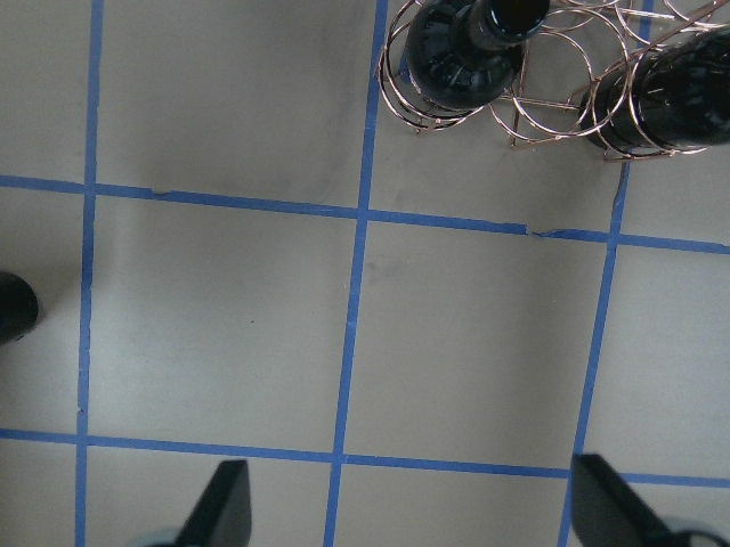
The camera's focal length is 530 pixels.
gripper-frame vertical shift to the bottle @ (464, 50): up 16.5 centimetres
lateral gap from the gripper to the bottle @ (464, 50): right 3.9 centimetres
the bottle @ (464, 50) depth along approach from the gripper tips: 13.4 centimetres
